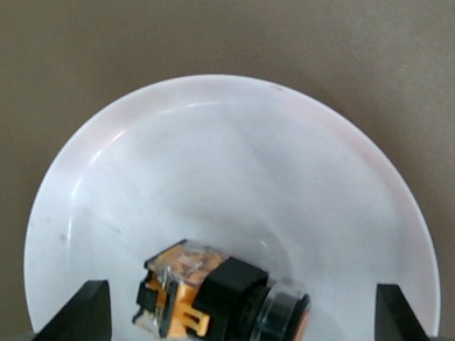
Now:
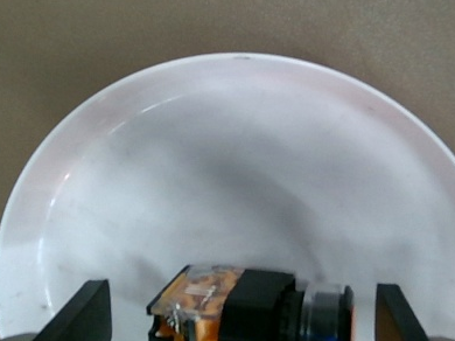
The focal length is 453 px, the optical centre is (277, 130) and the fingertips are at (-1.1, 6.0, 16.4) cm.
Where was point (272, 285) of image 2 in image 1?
[247, 275]
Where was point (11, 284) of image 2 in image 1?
[45, 210]
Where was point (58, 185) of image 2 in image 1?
[106, 142]
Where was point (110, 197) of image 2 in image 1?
[140, 166]
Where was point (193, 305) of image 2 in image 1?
[180, 271]
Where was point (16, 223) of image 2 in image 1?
[66, 163]
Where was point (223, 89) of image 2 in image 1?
[255, 106]
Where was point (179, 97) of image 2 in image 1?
[218, 103]
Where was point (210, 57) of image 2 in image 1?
[251, 81]
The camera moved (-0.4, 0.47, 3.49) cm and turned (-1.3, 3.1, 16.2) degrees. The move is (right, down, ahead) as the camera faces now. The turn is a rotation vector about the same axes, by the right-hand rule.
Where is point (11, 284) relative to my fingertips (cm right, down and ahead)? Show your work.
Same point in image 1: (45, 210)
Lens distortion: small
Corrected for the turn = (45, 210) rotated by (1.3, -3.1, -16.2) degrees = (46, 268)
Parallax in x = 46 − 11 = 35 px
Pixels from centre = 46 − 277 = -231 px
Depth = (focal length × move right − pixels from centre × move ahead) / parallax = (453 × (-0.4) − (-231) × 3.49) / 35 = (-181.2 − (-806.19)) / 35 = 624.99 / 35 = 17.9 cm
Right of the camera = (x − centre x) × depth / focal length = (11 − 277) × 17.9 / 453 = -10.5 cm
Down from the camera = (y − centre y) × depth / focal length = (284 − 130) × 17.9 / 453 = 6.1 cm
From the fingertips = (right, down, depth) − fingertips = (-10.5, 6.1, 17.9) − (-1.1, 6.0, 16.4) = (-9.4, 0.1, 1.5) cm
Between the fingers? no
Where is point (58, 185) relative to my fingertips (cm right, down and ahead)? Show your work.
Same point in image 1: (106, 142)
Lens distortion: small
Corrected for the turn = (106, 142) rotated by (1.3, -3.1, -16.2) degrees = (87, 184)
Parallax in x = 87 − 58 = 29 px
Pixels from centre = 87 − 277 = -190 px
Depth = (focal length × move right − pixels from centre × move ahead) / parallax = (453 × (-0.4) − (-190) × 3.49) / 29 = (-181.2 − (-663.1)) / 29 = 481.9 / 29 = 16.6 cm
Right of the camera = (x − centre x) × depth / focal length = (58 − 277) × 16.6 / 453 = -8.0 cm
Down from the camera = (y − centre y) × depth / focal length = (185 − 130) × 16.6 / 453 = 2.0 cm
From the fingertips = (right, down, depth) − fingertips = (-8.0, 2.0, 16.6) − (-1.1, 6.0, 16.4) = (-6.9, -4.0, 0.2) cm
Between the fingers? no
